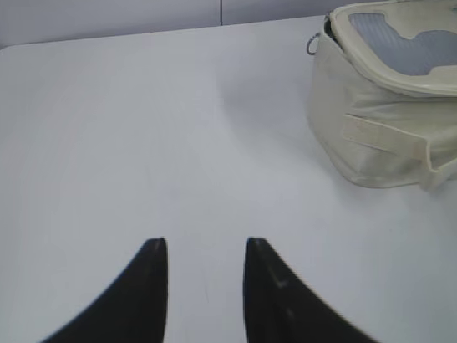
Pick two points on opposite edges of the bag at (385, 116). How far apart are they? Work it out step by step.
Real span ≈ 20.3 cm
Edges: (385, 2), (385, 187)
Span in pixels = 187 − 2 = 185 px
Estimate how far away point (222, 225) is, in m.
0.438
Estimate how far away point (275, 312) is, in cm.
8.1
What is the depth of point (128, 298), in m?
0.084
